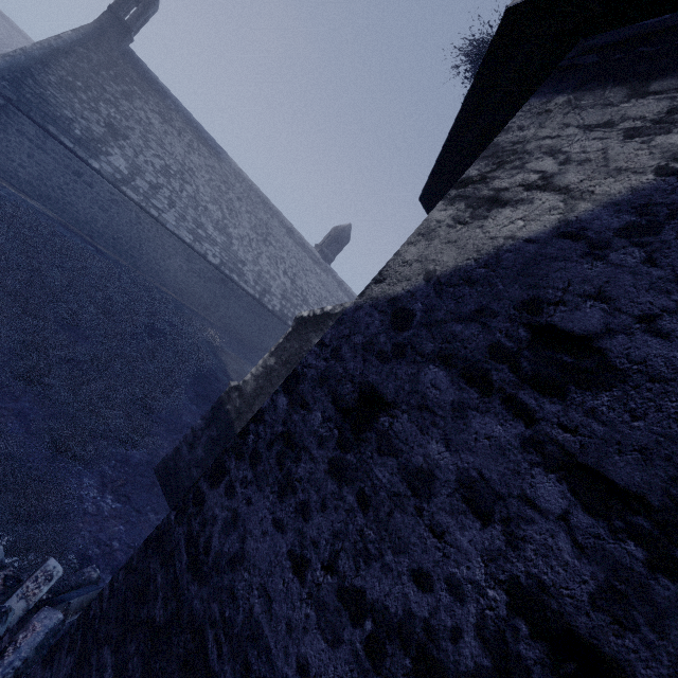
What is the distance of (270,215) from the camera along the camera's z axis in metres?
26.4

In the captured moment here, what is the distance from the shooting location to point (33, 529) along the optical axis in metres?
3.83

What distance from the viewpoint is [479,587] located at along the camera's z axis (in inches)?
51.8

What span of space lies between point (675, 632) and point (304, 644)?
141cm

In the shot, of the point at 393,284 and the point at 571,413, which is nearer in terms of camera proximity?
the point at 571,413

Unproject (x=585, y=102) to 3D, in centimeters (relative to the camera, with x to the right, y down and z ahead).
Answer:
(175, -168, 240)

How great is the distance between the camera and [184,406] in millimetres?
9477

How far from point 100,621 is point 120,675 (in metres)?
0.57

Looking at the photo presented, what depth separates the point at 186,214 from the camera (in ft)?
64.2

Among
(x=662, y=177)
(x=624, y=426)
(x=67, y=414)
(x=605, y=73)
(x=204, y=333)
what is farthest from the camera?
(x=204, y=333)

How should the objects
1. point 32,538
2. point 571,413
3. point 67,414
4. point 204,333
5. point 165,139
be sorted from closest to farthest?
point 571,413, point 32,538, point 67,414, point 204,333, point 165,139

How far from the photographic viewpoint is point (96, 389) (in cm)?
626

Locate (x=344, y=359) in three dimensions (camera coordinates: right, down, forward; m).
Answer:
(0.04, 0.15, 2.47)

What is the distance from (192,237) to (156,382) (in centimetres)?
1358

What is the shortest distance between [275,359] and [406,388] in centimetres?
448

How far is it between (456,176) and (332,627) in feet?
18.2

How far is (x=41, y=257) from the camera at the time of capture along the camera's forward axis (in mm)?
10078

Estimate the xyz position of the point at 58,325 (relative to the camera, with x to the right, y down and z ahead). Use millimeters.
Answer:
(-6254, -296, 7566)

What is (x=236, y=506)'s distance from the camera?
233 centimetres

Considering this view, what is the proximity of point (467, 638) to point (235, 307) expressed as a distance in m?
22.2

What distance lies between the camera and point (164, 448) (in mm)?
7250

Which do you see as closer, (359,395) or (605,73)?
(359,395)

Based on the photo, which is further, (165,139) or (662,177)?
(165,139)
